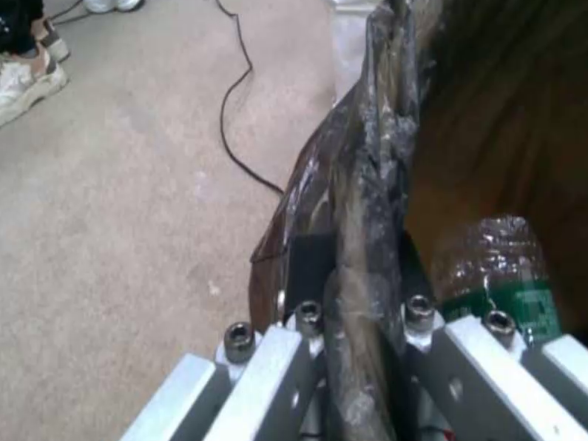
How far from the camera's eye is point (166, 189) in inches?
33.61

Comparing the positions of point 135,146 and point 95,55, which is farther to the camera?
point 95,55

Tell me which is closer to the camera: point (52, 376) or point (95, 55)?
point (52, 376)

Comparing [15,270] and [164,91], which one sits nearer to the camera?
[15,270]

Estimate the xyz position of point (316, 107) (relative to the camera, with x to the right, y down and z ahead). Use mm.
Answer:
(61, -227, 970)

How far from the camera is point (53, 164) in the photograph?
95.7cm

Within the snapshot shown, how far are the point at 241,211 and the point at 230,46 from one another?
0.630 metres

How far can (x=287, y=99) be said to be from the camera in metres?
1.013

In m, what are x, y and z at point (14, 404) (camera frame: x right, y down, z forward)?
(-0.438, 0.217, 0.595)

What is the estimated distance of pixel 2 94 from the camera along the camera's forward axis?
109.0cm

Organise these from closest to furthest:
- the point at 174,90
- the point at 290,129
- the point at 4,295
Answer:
the point at 4,295 → the point at 290,129 → the point at 174,90

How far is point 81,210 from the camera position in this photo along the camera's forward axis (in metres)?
0.842

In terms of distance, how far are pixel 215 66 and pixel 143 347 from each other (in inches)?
29.84

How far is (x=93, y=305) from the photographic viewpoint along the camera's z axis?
2.257 ft

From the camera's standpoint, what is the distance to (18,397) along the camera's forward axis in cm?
60.1

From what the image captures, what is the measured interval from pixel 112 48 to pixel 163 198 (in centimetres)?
74.8

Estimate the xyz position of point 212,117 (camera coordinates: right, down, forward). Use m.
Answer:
(-0.220, -0.212, 1.001)

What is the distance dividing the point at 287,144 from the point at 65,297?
518mm

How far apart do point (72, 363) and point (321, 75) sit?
0.799m

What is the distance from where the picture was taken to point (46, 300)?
2.321ft

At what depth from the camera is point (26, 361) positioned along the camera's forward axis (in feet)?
2.088

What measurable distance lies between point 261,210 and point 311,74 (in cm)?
44.4

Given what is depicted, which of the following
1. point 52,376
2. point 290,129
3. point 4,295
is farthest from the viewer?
point 290,129
